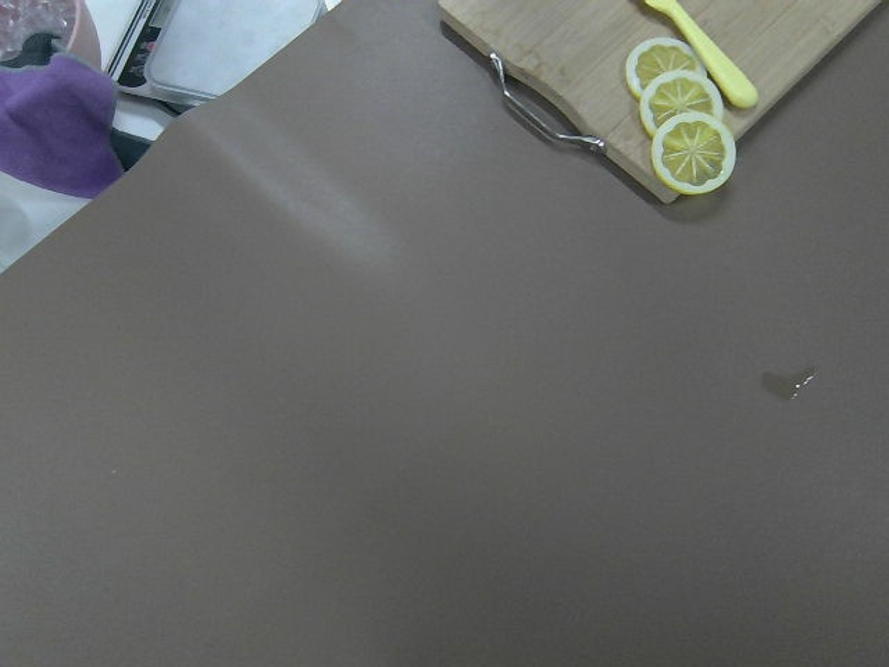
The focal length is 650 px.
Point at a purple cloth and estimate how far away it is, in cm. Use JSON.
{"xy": [57, 107], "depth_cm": 55.0}
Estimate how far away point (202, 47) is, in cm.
61.1
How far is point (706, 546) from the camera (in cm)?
40.2
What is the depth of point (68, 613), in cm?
42.1
